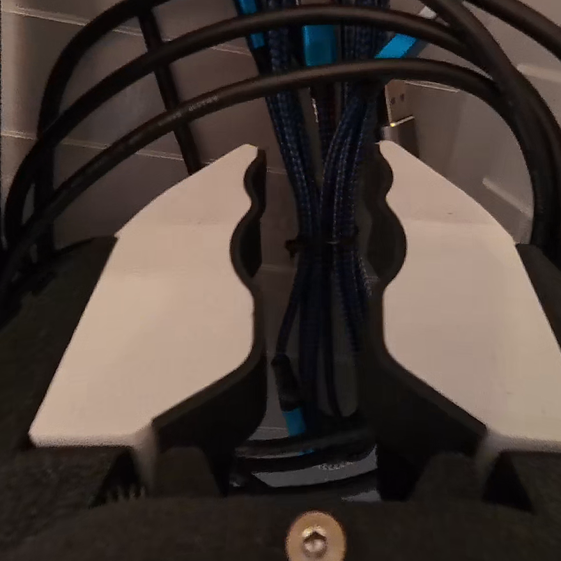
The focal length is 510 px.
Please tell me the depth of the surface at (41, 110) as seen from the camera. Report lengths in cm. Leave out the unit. 14.3
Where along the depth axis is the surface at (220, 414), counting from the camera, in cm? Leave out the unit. 7.5
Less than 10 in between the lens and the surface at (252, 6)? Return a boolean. true
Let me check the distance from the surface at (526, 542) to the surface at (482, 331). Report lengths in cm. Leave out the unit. 3.0
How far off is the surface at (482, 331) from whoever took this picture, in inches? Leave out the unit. 3.0
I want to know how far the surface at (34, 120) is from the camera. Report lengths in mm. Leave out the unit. 148
